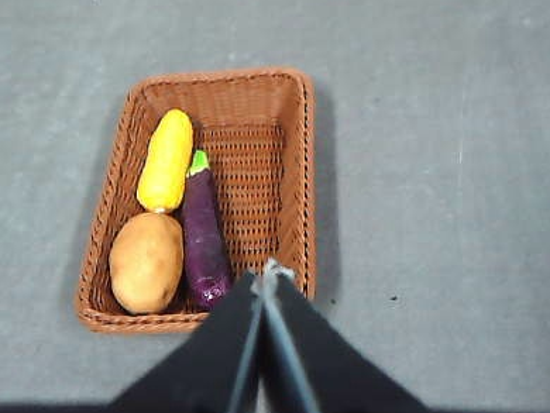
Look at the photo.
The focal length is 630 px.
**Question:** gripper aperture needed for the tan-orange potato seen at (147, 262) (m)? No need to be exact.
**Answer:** Probably around 0.06 metres.

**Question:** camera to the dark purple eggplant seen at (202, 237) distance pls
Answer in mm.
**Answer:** 548 millimetres or so.

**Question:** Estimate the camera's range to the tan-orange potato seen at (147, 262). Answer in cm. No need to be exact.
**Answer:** About 51 centimetres from the camera.

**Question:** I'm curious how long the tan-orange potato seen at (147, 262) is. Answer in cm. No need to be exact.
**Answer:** Roughly 8 centimetres at its longest.

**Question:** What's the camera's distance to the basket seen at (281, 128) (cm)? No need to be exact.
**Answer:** Its depth is about 67 centimetres.

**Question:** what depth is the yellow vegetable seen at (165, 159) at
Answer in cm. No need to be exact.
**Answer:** 60 centimetres or so.

